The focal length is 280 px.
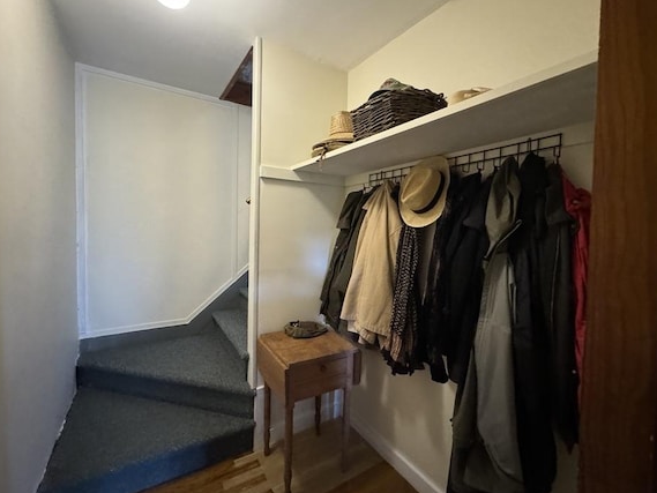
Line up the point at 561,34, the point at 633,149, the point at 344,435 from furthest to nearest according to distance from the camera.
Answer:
the point at 344,435 > the point at 561,34 > the point at 633,149

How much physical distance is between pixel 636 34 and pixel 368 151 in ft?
3.43

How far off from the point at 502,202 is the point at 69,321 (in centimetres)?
241

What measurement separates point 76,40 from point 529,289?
2.60 metres

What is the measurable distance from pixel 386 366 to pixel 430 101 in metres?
1.39

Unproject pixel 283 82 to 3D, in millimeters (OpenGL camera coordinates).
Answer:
(-258, 971, -1650)

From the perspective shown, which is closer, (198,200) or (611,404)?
(611,404)

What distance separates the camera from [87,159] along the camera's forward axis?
1999 millimetres

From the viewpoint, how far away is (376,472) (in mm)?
1517

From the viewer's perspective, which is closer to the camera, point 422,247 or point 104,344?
point 422,247

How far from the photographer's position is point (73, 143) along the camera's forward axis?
6.15 feet

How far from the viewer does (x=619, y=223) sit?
0.94ft

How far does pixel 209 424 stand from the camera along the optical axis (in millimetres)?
1641

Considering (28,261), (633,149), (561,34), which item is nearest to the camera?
(633,149)

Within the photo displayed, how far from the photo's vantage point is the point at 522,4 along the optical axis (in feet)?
3.15

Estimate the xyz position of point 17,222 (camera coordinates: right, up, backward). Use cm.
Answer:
(-110, 9, -106)

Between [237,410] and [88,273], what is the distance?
143 centimetres

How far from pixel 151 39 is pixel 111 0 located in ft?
0.92

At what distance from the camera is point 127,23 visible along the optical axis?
148cm

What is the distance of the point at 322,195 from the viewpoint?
1826 millimetres

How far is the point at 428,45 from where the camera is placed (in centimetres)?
131

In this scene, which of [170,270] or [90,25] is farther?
[170,270]

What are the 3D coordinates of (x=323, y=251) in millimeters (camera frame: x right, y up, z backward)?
(-21, -27, -1851)
